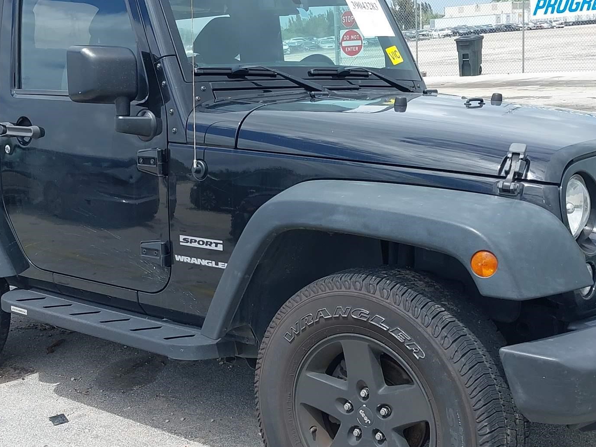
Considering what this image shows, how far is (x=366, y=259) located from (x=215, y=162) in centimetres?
65

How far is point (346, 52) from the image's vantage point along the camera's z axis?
418 cm

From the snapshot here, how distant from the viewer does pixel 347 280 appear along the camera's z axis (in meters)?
2.80

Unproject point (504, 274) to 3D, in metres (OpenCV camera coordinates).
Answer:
(0.55, 0.14, 2.42)

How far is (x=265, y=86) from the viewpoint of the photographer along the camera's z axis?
11.9ft

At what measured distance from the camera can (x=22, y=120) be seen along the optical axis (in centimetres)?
391

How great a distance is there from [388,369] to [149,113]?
4.36ft

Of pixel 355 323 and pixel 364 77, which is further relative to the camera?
pixel 364 77

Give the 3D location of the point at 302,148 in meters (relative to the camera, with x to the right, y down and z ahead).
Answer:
(0.02, -0.25, 3.04)

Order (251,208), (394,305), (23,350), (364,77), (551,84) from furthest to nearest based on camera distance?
(551,84)
(23,350)
(364,77)
(251,208)
(394,305)

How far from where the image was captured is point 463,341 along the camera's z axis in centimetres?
256

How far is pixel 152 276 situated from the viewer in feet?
11.7

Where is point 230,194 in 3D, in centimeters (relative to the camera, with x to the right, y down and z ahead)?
(-24, -10, 322)

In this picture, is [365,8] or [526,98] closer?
[365,8]

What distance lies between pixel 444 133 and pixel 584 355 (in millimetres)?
838

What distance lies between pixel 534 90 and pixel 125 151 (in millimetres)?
15909

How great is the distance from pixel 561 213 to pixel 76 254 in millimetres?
2093

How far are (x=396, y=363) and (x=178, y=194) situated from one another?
1097 mm

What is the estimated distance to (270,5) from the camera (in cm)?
387

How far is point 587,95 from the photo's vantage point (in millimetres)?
16474

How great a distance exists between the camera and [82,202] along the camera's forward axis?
3.70 meters

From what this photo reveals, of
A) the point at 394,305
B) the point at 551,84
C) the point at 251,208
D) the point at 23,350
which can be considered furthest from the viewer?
the point at 551,84

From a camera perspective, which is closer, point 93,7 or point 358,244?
point 358,244
